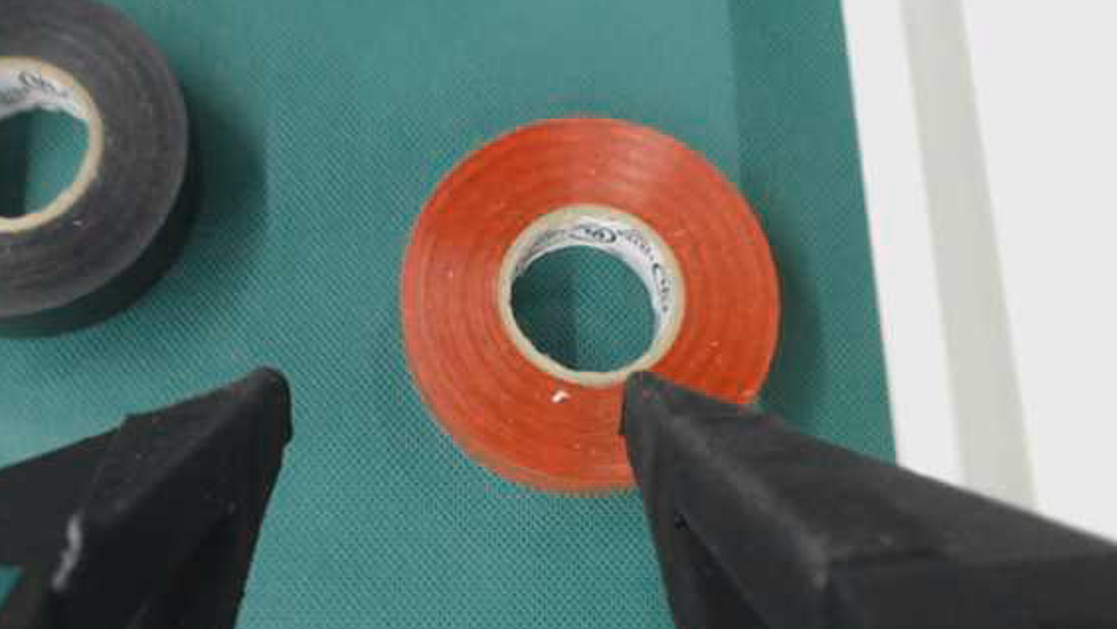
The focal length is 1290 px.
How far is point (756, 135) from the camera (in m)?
0.28
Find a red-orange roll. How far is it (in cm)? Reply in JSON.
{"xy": [613, 186], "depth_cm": 25.4}
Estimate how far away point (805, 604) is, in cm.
9.9
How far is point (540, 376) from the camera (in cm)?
24.4
